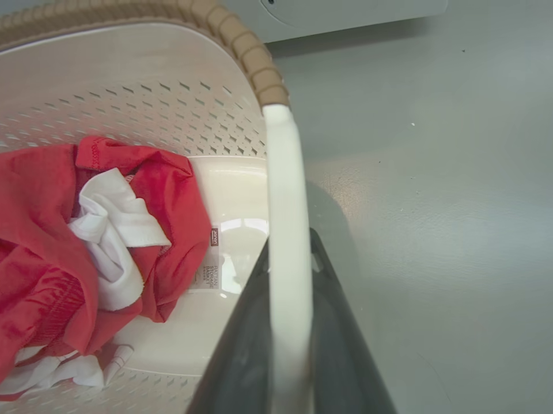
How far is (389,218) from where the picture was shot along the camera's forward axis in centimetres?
21.3

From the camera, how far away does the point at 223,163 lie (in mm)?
255

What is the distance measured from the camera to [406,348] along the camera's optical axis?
19.2cm

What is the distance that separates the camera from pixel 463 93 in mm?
208

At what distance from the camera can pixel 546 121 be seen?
186mm

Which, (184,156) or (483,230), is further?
(184,156)

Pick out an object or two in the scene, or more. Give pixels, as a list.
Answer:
- white bar (287, 218)

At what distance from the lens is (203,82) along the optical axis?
0.160 metres

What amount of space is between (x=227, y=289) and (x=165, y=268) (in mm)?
52

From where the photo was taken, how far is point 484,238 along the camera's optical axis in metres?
0.188

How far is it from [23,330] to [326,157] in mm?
226

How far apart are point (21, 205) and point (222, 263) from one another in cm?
13.3

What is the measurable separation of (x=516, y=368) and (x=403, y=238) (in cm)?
11.7

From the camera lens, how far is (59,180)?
0.209 metres

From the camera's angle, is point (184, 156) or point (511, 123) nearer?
point (511, 123)

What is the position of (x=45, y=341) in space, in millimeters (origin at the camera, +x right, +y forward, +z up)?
(-139, 173, -81)

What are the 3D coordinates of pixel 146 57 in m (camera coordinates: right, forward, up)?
(-0.064, 0.152, 0.074)

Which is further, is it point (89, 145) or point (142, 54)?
point (89, 145)
